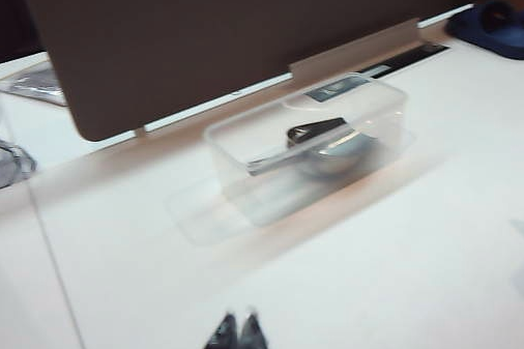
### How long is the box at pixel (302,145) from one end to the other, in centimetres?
28.7

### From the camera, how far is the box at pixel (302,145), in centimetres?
59.5

